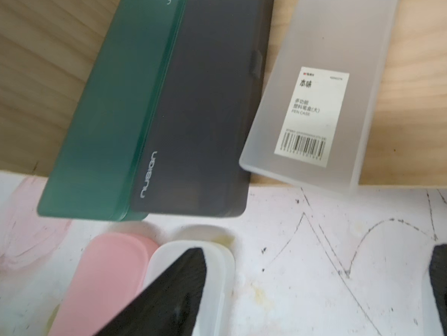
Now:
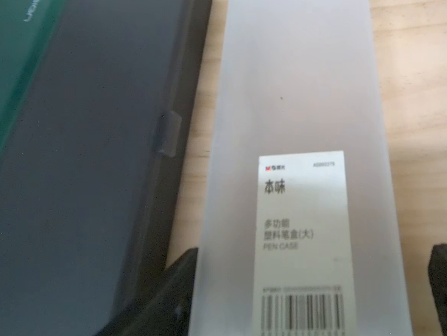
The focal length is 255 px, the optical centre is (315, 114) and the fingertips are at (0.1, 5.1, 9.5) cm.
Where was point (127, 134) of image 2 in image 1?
[234, 63]
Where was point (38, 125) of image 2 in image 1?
[184, 60]
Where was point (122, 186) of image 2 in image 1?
[234, 89]
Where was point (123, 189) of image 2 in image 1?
[234, 91]
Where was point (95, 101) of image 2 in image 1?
[215, 46]
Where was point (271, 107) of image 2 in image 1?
[317, 44]
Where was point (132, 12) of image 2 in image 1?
out of view
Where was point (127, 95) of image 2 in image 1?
[232, 42]
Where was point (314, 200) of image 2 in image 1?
[325, 94]
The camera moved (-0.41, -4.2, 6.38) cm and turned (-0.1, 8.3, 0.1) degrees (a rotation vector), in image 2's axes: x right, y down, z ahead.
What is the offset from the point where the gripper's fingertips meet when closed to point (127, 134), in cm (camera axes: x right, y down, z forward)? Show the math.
Match in image 1: (234, 63)
Lens distortion: small, but non-square pixels can throw off triangulation
Depth by eye ≈ 10.6 cm
Right of the camera = (x - centre x) × depth / focal length = (127 - 315) × 10.6 / 255 = -7.8 cm
Down from the camera = (y - centre y) × depth / focal length = (134 - 114) × 10.6 / 255 = 0.8 cm
Offset = (right, down, depth) - fingertips = (-7.8, 0.8, 10.6) - (0.1, 5.1, 9.5) = (-7.9, -4.3, 1.1) cm
Would closing now pinch that exact spot? no
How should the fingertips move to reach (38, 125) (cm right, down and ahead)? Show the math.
Match in image 1: (184, 60)
Lens distortion: small
With the camera's turn undone = (184, 60) rotated by (0.1, -8.3, -0.1) degrees = (133, 55)
Disparity in x = 133 - 38 = 95 px
Pixels from centre = 133 - 315 = -182 px
Depth = (focal length × move right - pixels from centre × move ahead) / disparity = (255 × (-0.41) - (-182) × 6.38) / 95 = (-104.55 - (-1161.16)) / 95 = 1056.61 / 95 = 11.1 cm
Right of the camera = (x - centre x) × depth / focal length = (38 - 315) × 11.1 / 255 = -12.1 cm
Down from the camera = (y - centre y) × depth / focal length = (125 - 114) × 11.1 / 255 = 0.5 cm
Offset = (right, down, depth) - fingertips = (-12.1, 0.5, 11.1) - (0.1, 5.1, 9.5) = (-12.2, -4.6, 1.6) cm
Would closing now pinch that exact spot? no
